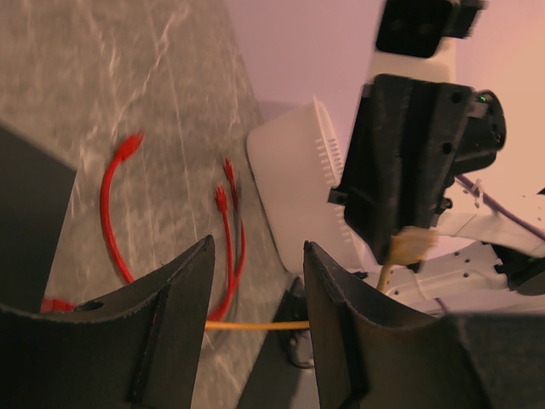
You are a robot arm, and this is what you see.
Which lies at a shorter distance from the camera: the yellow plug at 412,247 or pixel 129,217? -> the yellow plug at 412,247
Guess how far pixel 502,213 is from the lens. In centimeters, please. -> 36.4 cm
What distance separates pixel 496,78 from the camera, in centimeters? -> 69.7 cm
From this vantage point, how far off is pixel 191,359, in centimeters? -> 11.0 cm
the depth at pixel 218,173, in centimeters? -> 48.0 cm
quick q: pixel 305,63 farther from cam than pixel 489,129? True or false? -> true
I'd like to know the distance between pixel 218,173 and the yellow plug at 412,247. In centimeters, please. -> 36.4 cm
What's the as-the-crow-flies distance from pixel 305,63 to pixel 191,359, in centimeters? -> 77.3 cm
